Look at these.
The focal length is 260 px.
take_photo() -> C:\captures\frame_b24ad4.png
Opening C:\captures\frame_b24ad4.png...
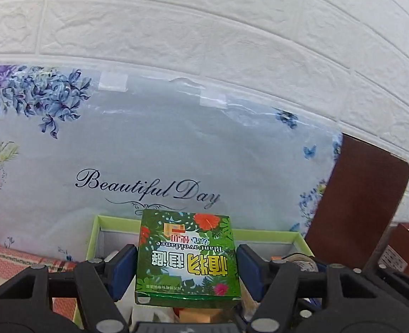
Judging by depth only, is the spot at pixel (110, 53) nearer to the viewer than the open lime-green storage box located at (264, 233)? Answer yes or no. yes
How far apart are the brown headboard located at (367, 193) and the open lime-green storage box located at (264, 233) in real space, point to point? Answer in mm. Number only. 195
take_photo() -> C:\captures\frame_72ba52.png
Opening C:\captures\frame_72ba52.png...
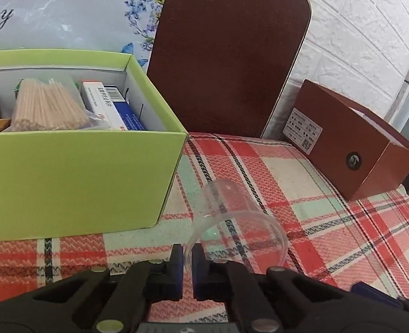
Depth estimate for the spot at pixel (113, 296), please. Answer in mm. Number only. 70
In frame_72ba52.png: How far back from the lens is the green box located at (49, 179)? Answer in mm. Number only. 125
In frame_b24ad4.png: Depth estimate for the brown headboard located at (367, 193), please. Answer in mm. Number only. 370
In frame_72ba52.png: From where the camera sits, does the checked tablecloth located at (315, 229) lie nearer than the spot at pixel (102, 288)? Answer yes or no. no
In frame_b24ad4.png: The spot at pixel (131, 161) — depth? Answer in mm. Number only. 284
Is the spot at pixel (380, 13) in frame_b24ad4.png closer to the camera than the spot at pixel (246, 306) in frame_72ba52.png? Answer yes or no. no
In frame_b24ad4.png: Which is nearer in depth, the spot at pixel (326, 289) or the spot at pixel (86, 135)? spot at pixel (326, 289)
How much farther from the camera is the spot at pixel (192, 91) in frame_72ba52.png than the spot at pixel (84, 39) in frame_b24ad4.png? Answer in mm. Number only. 77
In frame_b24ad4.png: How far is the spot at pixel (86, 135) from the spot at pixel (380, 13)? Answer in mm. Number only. 442
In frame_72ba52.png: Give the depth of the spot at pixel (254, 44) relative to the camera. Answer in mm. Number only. 315
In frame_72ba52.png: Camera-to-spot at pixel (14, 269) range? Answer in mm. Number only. 128
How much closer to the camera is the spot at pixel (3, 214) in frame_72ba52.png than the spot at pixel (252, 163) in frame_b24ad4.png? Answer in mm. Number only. 187
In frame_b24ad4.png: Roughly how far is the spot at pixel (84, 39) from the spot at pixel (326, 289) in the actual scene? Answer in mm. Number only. 304
